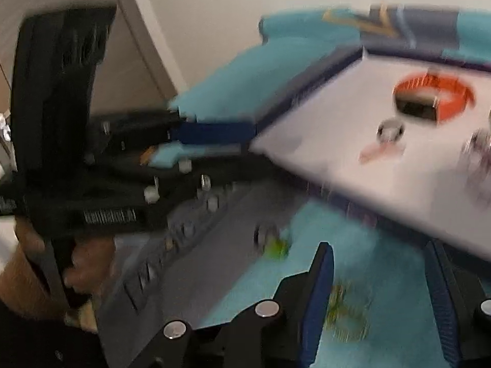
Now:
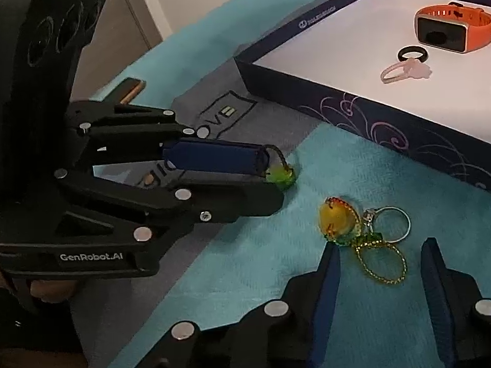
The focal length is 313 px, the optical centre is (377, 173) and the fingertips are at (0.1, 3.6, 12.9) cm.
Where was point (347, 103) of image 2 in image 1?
[326, 191]
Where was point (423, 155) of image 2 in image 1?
[393, 229]
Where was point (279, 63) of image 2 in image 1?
[274, 140]
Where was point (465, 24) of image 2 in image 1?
[438, 97]
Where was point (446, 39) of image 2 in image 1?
[423, 109]
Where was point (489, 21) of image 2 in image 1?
[462, 90]
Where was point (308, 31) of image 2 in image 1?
[299, 106]
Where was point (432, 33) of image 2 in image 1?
[410, 104]
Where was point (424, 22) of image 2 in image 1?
[401, 97]
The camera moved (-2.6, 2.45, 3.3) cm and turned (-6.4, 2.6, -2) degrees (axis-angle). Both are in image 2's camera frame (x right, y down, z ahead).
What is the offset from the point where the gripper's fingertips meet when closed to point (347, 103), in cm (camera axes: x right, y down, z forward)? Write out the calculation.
In image 1: (326, 191)
Lens distortion: small
With the camera's turn undone = (326, 191) rotated by (6.4, -2.6, 2) degrees = (311, 154)
Parallax in y = 154 − 103 = 51 px
Pixels from centre = 154 − 173 = -19 px
Depth = (focal length × move down − pixels from centre × move ahead) / parallax = (313 × 2.45 − (-19) × 3.3) / 51 = (766.85 − (-62.7)) / 51 = 829.55 / 51 = 16.3 cm
Right of the camera ≈ -1.6 cm
Down from the camera ≈ -3.8 cm
From the fingertips = (right, down, depth) − fingertips = (-1.6, -3.8, 16.3) − (0.1, 3.6, 12.9) = (-1.7, -7.4, 3.4) cm
Is that point where the fingertips would close? no
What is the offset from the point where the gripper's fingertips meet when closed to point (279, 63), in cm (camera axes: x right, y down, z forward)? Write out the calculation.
In image 1: (274, 140)
Lens distortion: too large to triangulate
Depth by eye ≈ 23.7 cm
Right of the camera ≈ -8.1 cm
Down from the camera ≈ -9.0 cm
From the fingertips = (right, down, depth) − fingertips = (-8.1, -9.0, 23.7) − (0.1, 3.6, 12.9) = (-8.2, -12.6, 10.8) cm
Is that point where the fingertips would close? no
